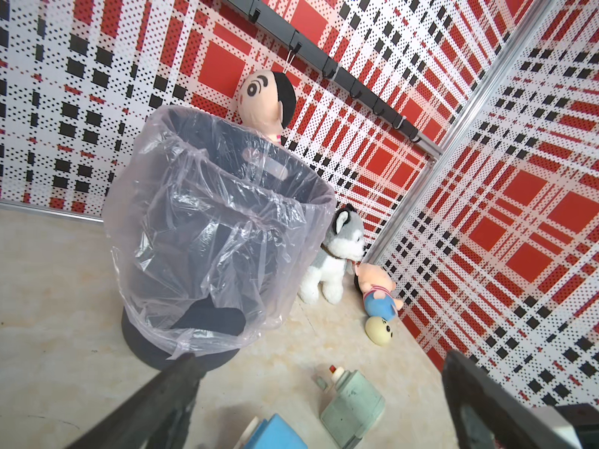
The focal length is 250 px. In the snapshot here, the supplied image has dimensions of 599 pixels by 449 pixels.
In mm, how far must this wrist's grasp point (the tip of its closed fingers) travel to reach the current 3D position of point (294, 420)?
366

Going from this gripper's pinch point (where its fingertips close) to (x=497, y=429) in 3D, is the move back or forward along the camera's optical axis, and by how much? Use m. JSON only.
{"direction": "back", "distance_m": 0.033}

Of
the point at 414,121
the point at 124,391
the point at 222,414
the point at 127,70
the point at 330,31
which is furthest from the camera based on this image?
the point at 414,121

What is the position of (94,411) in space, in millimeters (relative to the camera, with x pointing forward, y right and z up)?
(299, -224, -192)

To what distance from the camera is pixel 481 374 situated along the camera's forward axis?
2.95 inches

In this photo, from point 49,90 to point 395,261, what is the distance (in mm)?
943

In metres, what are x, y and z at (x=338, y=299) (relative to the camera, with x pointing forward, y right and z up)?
(0.660, 0.106, -0.185)

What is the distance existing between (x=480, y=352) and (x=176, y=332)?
0.734 metres

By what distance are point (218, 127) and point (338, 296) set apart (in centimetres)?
47.2

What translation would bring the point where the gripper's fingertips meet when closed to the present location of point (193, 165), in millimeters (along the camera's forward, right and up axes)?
(132, -99, 98)

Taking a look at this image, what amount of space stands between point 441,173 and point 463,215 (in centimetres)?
15.8

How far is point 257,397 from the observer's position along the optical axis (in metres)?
0.386

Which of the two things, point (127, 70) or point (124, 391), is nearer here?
point (124, 391)

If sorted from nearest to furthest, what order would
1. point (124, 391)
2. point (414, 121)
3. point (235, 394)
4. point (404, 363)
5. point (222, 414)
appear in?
point (124, 391) → point (222, 414) → point (235, 394) → point (404, 363) → point (414, 121)

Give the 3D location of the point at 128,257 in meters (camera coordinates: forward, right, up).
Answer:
(0.257, -0.163, -0.030)

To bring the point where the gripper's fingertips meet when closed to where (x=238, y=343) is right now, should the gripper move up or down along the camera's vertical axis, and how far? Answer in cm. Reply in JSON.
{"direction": "down", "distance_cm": 9.7}

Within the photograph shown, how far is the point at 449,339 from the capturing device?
27.76 inches

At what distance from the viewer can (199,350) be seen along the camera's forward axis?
1.015 ft

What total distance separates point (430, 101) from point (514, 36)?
0.960 ft

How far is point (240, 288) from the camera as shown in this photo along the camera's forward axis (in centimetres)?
26.6

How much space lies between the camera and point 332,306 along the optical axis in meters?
0.652

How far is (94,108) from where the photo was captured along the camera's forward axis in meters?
0.469

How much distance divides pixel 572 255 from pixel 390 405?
0.513 m

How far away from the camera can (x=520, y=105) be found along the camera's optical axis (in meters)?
0.655

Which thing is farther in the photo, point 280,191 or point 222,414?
point 280,191

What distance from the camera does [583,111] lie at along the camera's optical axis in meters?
0.543

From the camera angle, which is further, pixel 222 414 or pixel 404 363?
pixel 404 363
